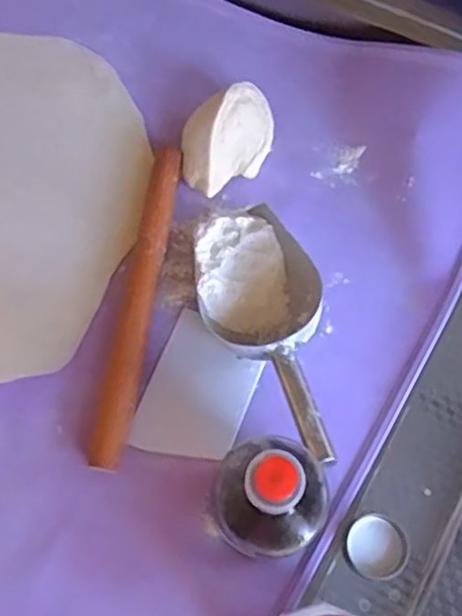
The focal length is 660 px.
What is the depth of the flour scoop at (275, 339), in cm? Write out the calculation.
Endpoints: (213, 215), (331, 463)
Physical size ≈ 21.5 cm
Apparent size = √((331 - 213)² + (463 - 215)²) = 275 px
Depth = focal length × physical size / apparent size = 660 × 21.5 / 275 = 51.6 cm
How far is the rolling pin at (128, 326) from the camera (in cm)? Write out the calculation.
Endpoints: (179, 149), (98, 467)
Physical size ≈ 27.0 cm
Apparent size = √((179 - 98)² + (467 - 149)²) = 328 px
Depth = focal length × physical size / apparent size = 660 × 27.0 / 328 = 54.3 cm
